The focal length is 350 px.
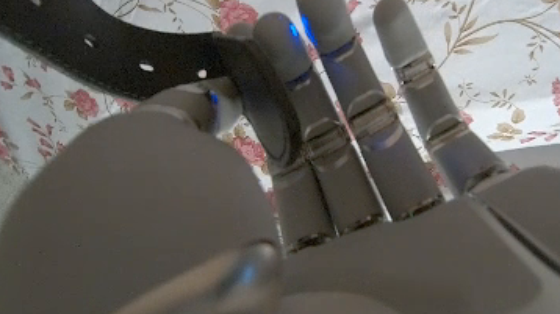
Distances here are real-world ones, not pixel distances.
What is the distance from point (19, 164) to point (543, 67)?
37.14 inches

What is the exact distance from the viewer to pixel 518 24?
0.359 meters

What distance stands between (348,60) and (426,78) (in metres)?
0.030

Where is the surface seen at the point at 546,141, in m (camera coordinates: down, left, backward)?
(-0.020, -0.374, -0.442)

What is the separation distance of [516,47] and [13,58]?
74.0 centimetres

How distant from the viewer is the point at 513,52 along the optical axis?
14.81 inches

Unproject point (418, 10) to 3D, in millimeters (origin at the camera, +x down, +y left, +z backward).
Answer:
(-159, -164, -384)

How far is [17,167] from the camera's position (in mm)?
803

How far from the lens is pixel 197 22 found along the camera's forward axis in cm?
48.0

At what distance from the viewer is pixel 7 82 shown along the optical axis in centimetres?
65.1

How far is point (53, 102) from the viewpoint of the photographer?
2.136ft

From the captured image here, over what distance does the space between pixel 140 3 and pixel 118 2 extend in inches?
1.28

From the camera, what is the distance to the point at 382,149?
10.7 cm

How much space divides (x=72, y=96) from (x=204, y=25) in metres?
0.291

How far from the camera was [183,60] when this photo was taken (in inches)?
5.09

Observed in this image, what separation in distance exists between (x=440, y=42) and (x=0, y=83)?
2.336 feet

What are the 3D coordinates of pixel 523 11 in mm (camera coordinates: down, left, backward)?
(-150, -274, -351)

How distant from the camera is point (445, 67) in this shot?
16.19 inches
